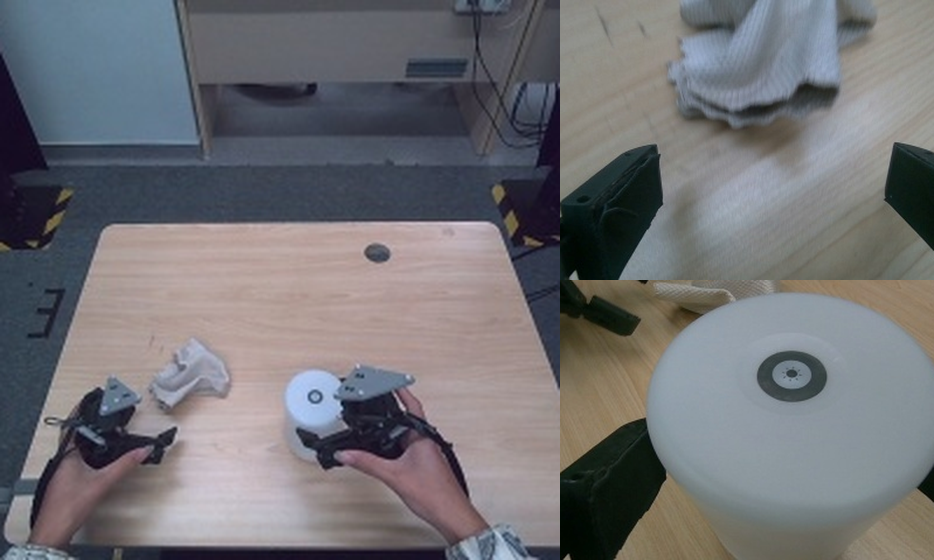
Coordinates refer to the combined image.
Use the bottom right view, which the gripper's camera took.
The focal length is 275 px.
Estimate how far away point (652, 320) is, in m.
0.292
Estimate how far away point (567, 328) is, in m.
0.292
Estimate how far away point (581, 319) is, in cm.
29.9
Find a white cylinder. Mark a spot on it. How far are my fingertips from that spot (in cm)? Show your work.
Where the fingertips would meet: pixel (786, 429), depth: about 11.2 cm
White cylinder: pixel (796, 422), depth: about 6.2 cm
Forward = object depth - fingertip depth = 6.2 - 11.2 = -5.0 cm
Right of the fingertips: about -0.2 cm
Down from the fingertips: about -0.5 cm
Distance = sqrt(forward^2 + right^2 + down^2) = sqrt((-5.0)^2 + (-0.2)^2 + (-0.5)^2) = 5.0 cm
